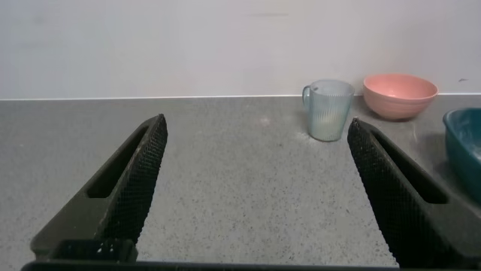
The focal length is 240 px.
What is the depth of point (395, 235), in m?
0.082
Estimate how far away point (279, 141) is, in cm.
52.7
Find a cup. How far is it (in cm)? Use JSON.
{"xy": [325, 100], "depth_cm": 46.0}
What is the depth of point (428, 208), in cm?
7.2
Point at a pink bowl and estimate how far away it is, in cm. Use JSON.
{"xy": [391, 86], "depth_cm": 59.5}
